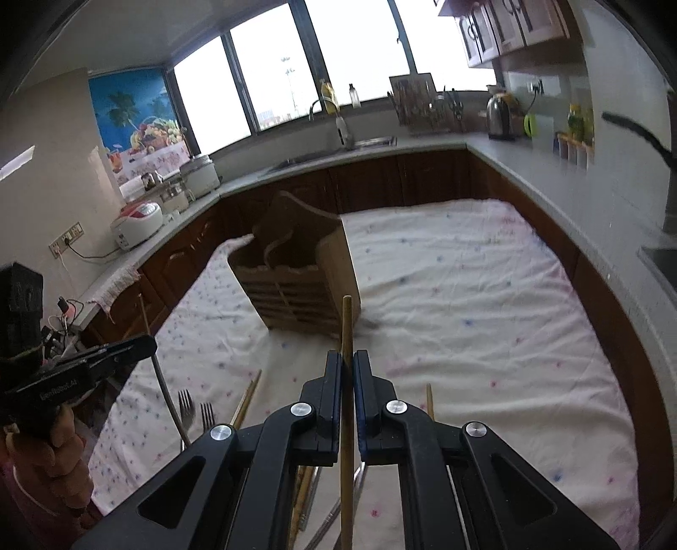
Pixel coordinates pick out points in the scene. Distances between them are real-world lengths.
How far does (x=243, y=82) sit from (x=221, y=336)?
214.5cm

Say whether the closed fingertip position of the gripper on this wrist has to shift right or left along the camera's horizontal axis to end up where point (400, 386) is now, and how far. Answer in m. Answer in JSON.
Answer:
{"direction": "right", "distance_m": 0.061}

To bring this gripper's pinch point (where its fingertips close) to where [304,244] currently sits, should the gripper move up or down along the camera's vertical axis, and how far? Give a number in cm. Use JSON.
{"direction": "up", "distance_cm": 9.6}

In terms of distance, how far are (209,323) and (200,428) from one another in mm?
223

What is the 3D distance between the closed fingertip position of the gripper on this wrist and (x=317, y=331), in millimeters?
231

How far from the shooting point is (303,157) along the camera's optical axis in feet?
5.273

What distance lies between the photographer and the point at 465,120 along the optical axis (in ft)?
3.995

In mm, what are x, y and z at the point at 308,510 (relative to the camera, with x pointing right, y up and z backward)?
(-32, -206, -178)

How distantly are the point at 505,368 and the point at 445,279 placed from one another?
17.6 centimetres

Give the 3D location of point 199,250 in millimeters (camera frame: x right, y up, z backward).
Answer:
(-789, 218, -1261)

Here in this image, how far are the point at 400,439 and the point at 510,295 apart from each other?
0.334 metres

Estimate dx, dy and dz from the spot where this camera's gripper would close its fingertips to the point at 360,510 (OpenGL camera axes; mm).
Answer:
(14, -160, -42)

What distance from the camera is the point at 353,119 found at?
1.489m

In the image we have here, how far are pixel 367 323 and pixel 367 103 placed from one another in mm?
1681

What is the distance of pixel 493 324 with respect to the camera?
11.44 inches

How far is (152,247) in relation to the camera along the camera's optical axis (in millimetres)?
968

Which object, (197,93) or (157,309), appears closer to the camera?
(157,309)

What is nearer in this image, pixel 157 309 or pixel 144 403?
pixel 144 403

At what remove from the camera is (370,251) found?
0.497 m

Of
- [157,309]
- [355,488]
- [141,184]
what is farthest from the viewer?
[141,184]

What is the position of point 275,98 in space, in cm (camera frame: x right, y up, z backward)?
(-53.3, 150.2, -158.4)

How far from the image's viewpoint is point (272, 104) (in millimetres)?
1618

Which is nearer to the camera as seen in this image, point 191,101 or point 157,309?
point 157,309

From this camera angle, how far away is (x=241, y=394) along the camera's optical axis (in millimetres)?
307

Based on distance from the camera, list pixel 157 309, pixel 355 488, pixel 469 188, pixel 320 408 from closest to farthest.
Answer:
pixel 320 408
pixel 355 488
pixel 157 309
pixel 469 188

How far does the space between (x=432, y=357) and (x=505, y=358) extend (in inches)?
3.50

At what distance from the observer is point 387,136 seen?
4.975ft
